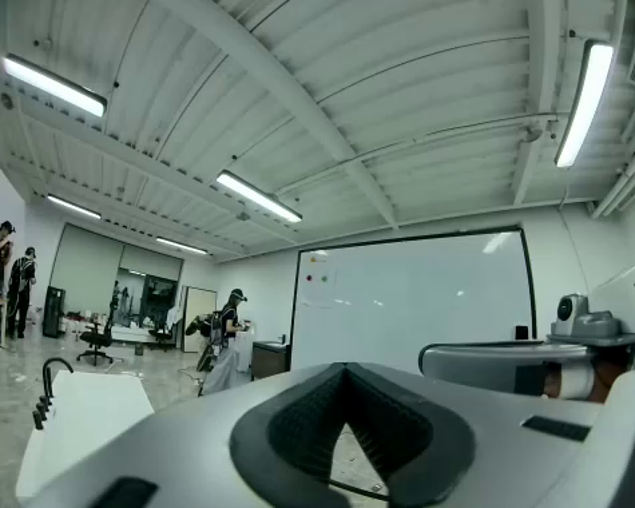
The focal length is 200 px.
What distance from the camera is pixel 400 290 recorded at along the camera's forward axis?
2.912ft

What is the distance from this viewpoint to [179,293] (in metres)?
4.903

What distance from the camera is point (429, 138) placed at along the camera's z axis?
1377 millimetres

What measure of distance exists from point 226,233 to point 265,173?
251.8cm

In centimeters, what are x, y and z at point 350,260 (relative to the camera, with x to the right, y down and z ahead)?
(18.1, 3.2, 108.6)

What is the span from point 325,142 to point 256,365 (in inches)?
148.22

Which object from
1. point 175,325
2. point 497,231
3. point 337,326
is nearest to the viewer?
point 497,231

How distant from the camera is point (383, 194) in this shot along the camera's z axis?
257.2 cm

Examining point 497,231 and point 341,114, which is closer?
point 497,231

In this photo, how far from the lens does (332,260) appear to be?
1151 mm

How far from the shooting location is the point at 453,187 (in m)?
2.198

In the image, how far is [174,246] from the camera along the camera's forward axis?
4.401 m

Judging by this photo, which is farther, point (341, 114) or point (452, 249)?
point (341, 114)

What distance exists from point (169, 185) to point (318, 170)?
1.982 metres

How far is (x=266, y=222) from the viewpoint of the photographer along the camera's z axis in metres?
3.596

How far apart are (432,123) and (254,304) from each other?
4.780 m

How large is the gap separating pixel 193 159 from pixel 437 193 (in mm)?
3154

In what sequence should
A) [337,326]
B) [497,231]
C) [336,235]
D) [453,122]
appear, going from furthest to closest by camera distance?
[336,235] → [453,122] → [337,326] → [497,231]

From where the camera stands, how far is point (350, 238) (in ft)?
11.971

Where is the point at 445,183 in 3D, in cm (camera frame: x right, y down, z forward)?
(158.3, -91.3, 217.2)

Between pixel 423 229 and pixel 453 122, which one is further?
pixel 423 229

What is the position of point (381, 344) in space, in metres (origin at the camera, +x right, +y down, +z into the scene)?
(0.294, 0.423, 0.855)

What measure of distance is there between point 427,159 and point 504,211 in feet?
5.533
